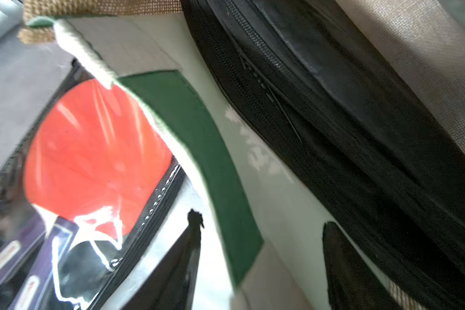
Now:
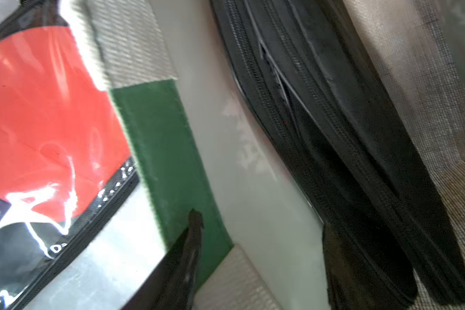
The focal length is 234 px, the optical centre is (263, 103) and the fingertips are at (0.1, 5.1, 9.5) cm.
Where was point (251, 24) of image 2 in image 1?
[229, 39]
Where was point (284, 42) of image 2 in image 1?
[260, 47]
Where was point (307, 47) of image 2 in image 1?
[284, 47]
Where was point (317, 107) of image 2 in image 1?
[304, 103]
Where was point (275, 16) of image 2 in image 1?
[247, 25]
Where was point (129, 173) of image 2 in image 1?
[162, 192]
